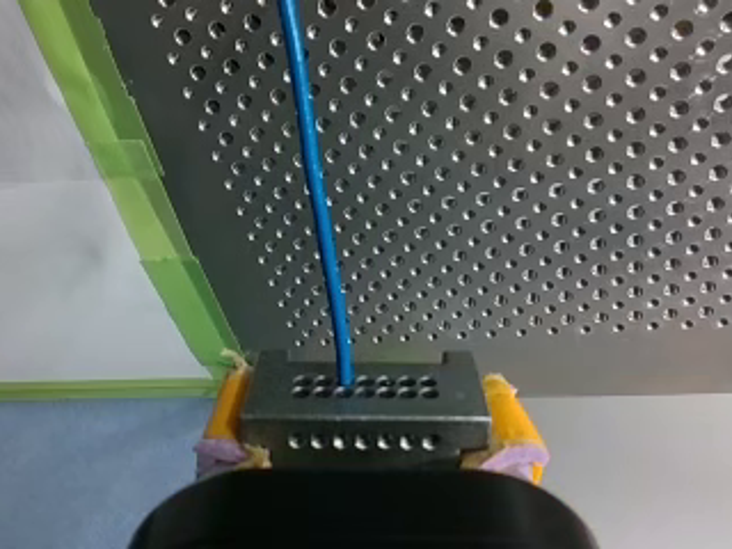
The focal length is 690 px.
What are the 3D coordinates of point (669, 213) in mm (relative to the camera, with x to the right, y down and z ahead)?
(167, -33, 384)

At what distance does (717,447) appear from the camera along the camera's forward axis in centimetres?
51.0

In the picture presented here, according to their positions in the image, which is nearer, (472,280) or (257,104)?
(257,104)

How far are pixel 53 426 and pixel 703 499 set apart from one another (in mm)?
594

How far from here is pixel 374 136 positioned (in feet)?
1.252

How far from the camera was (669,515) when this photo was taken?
0.584 m

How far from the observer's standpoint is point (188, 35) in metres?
0.362

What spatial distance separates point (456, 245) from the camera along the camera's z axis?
16.64 inches

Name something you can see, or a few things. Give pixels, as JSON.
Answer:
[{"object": "blue cable", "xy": [319, 195]}, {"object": "dark connector", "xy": [362, 403]}]

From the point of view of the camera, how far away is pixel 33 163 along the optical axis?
0.444 metres

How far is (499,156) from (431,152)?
1.47 inches

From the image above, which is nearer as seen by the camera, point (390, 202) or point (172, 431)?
point (390, 202)

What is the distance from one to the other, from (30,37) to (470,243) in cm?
27.4

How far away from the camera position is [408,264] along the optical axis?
438 millimetres

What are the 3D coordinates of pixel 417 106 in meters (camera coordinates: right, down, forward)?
(0.027, -0.088, 0.366)

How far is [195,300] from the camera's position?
0.495 meters

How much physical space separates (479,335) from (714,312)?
5.67 inches

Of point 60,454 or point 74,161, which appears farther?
point 60,454
